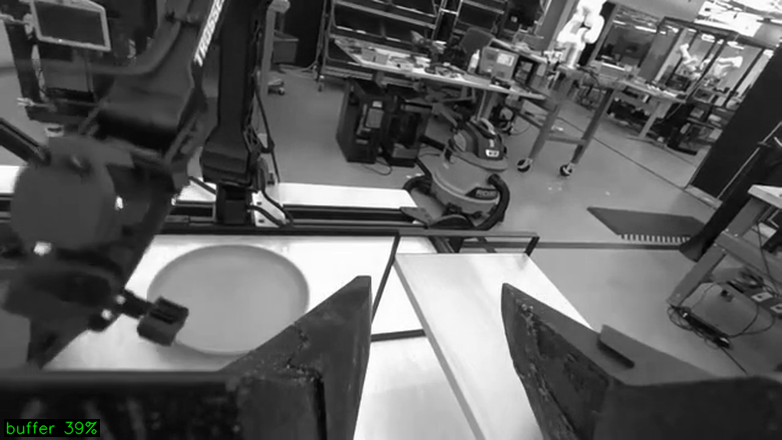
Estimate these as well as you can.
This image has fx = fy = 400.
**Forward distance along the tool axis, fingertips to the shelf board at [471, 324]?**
23 cm.

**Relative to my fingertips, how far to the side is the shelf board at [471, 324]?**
Right: 7 cm.

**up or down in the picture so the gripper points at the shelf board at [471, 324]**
Down.

